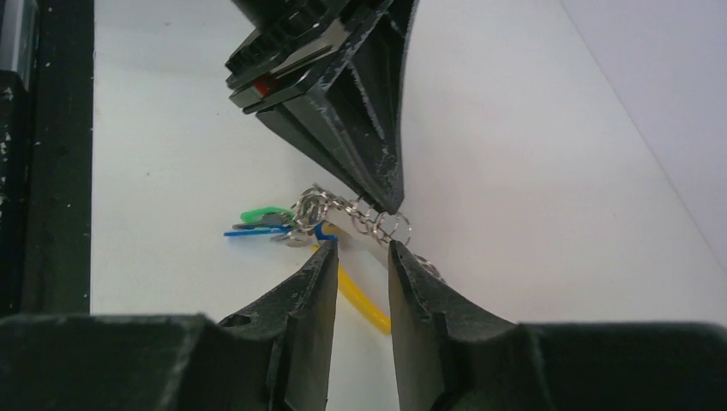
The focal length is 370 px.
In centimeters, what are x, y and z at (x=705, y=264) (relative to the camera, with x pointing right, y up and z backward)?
(44.9, -7.7, -48.3)

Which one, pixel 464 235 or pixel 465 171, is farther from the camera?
pixel 465 171

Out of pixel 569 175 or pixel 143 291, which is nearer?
pixel 143 291

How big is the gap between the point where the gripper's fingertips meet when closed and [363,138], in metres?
0.052

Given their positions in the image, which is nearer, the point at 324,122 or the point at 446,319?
the point at 446,319

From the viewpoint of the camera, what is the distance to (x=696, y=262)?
0.476 meters

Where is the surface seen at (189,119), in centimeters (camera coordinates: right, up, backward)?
(-13.4, 6.5, -27.8)

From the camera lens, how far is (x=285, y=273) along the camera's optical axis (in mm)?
256

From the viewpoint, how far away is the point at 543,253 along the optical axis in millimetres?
369

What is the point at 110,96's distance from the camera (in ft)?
0.855

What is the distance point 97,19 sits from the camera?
283mm

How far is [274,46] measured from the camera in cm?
13.5

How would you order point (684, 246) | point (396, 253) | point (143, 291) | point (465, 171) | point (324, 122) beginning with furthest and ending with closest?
point (684, 246) → point (465, 171) → point (143, 291) → point (324, 122) → point (396, 253)

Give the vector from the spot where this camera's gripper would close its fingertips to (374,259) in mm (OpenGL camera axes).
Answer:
(8, -25, -140)

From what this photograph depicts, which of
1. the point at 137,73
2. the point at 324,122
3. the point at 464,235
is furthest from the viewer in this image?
the point at 464,235

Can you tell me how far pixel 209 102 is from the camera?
0.954 ft

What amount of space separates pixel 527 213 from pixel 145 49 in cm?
38.1

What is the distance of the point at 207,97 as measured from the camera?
0.959 ft

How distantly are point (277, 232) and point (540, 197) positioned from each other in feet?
0.975

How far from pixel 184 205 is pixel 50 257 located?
0.077 metres

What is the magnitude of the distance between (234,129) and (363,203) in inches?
5.97

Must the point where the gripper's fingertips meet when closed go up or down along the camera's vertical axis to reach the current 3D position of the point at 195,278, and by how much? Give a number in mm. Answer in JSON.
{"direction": "down", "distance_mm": 29}

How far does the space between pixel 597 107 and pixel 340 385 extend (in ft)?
1.807

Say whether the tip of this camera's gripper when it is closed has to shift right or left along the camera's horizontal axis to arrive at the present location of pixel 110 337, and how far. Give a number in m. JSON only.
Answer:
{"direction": "left", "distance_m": 0.021}

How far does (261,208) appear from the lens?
267 millimetres

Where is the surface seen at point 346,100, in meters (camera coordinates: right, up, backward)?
(-0.009, 0.046, -0.161)

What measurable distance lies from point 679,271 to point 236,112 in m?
0.540
